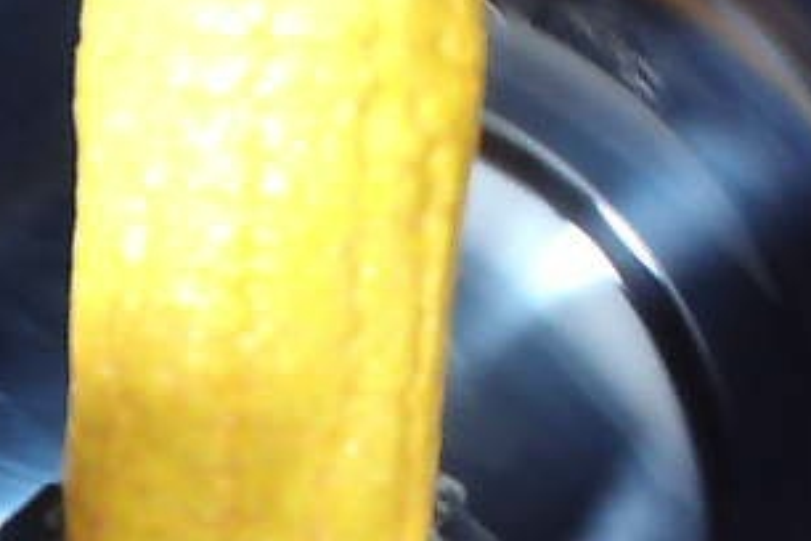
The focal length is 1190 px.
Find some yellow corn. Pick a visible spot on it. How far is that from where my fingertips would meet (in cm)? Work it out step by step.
Where the fingertips would meet: at (250, 515), depth ≈ 13.4 cm
Yellow corn: at (279, 51), depth ≈ 9.2 cm
Ahead = object depth − fingertip depth = 9.2 − 13.4 = -4.2 cm
Right of the fingertips ≈ 0.2 cm
Down from the fingertips ≈ -4.4 cm
Total distance = √(ahead² + right² + down²) = √((-4.2)² + 0.2² + (-4.4)²) = 6.1 cm
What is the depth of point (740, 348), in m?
0.175
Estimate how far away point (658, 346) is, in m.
0.184
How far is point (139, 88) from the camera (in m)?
0.095
